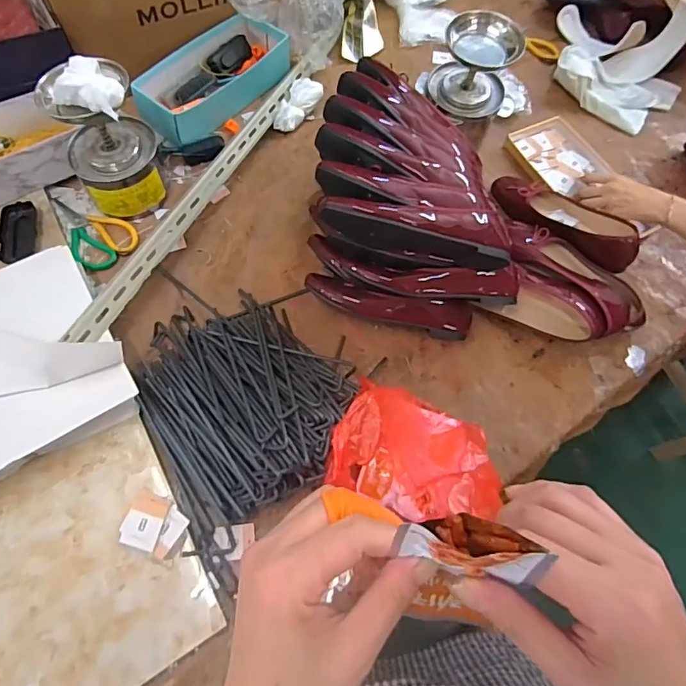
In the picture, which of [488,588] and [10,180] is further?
[10,180]

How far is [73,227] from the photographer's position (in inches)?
31.33

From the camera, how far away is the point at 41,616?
0.614 metres

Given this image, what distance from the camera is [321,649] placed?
240 millimetres

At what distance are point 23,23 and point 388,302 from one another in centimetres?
81.0

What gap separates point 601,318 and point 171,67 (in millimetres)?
838

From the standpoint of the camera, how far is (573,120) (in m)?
0.966

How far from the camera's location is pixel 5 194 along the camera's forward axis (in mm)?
772

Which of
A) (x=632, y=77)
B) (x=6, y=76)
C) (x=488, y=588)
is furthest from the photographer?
(x=632, y=77)

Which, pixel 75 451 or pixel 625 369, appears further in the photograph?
pixel 625 369

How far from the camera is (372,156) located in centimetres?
60.0

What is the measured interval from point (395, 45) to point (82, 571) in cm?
107.9

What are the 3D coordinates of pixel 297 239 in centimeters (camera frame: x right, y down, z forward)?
(-7.9, -18.4, 83.1)

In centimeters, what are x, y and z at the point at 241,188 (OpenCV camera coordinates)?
(-18.5, -28.5, 85.9)

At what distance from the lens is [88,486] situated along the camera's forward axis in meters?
0.658

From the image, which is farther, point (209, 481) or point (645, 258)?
point (645, 258)

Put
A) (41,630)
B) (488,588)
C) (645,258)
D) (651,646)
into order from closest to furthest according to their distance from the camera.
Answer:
(651,646)
(488,588)
(41,630)
(645,258)

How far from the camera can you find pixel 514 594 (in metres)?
0.251

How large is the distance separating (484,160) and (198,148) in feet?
1.769

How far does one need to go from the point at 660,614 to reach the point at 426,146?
533mm

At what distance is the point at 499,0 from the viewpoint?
1093 mm

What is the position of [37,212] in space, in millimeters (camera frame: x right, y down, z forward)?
(-510, -222, 779)

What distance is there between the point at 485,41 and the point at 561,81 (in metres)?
0.316
